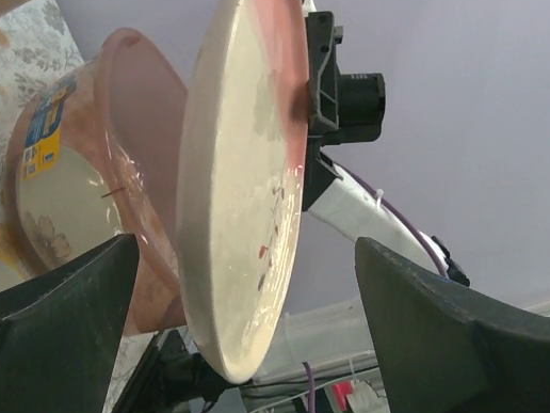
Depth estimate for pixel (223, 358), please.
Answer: about 6.6 inches
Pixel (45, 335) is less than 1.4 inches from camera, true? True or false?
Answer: false
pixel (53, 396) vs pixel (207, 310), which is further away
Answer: pixel (207, 310)
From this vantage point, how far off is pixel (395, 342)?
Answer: about 4.2 inches
